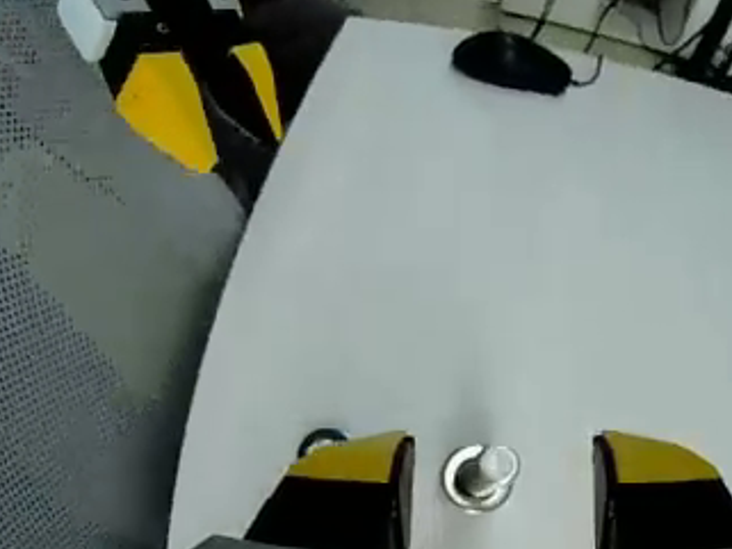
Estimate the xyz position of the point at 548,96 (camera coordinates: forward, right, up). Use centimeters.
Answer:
(40.0, 16.4, 16.4)

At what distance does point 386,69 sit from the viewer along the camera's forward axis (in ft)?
1.377

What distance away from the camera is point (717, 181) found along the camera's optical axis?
1.134 feet

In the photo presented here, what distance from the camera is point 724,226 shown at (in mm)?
320

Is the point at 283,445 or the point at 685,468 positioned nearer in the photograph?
the point at 685,468

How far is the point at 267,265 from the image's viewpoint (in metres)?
0.317

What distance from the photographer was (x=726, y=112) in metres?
0.396

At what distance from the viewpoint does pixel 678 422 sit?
0.246m

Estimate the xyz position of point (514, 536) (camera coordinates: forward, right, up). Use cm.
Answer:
(22.5, 7.1, -14.4)

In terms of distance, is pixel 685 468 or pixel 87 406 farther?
pixel 87 406

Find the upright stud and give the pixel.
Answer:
(480,477)

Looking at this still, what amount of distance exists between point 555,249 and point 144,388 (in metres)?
0.284

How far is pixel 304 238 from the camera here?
327 mm

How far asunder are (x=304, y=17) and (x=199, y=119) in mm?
756

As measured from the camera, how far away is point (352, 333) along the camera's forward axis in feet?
0.955

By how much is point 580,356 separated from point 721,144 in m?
0.297

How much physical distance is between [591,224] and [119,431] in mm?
346
